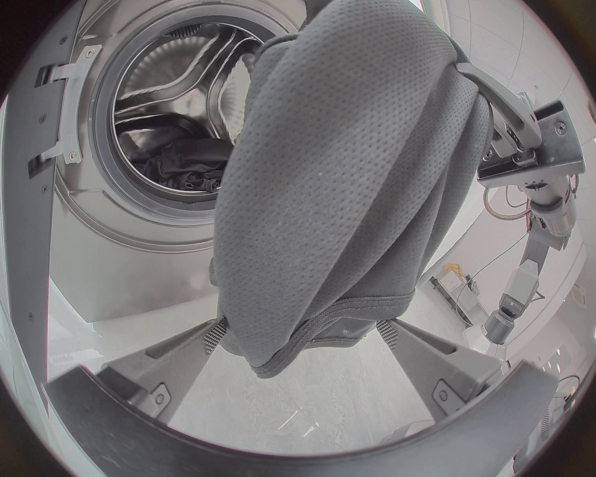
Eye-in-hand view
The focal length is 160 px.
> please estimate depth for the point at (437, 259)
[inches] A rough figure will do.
Roughly 52 inches
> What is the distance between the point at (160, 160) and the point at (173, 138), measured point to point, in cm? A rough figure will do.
Roughly 11 centimetres
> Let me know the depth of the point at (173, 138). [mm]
Roughly 308 millimetres
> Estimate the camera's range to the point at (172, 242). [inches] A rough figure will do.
Roughly 10 inches
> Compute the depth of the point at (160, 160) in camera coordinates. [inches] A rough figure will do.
Roughly 10 inches
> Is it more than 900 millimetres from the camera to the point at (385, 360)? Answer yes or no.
No
